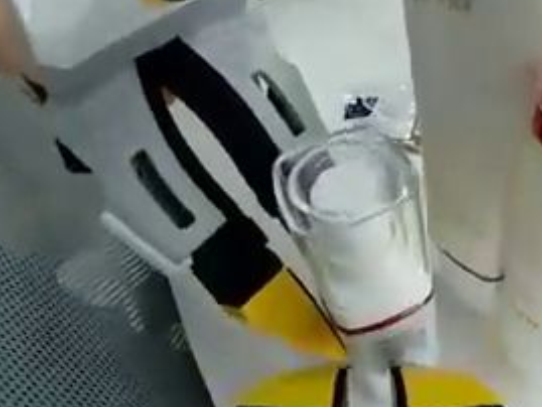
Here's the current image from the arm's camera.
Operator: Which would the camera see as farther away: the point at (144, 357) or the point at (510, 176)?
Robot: the point at (144, 357)
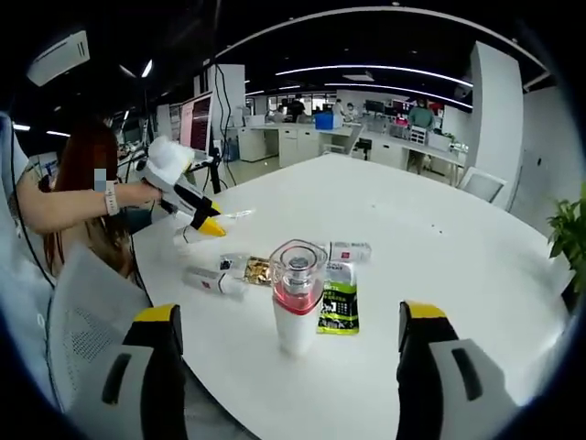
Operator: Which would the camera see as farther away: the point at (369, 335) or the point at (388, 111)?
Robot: the point at (388, 111)
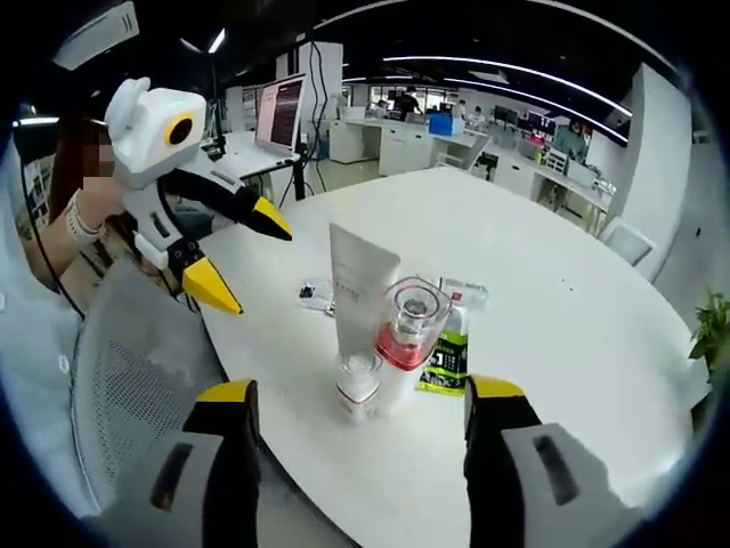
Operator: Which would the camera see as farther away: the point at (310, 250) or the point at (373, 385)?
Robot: the point at (310, 250)
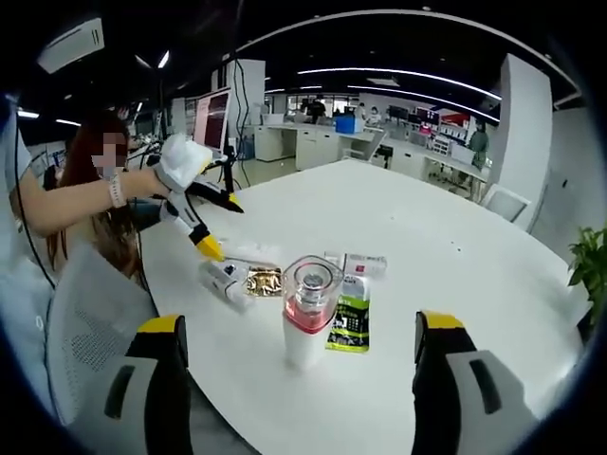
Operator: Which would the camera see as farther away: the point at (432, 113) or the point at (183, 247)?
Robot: the point at (432, 113)
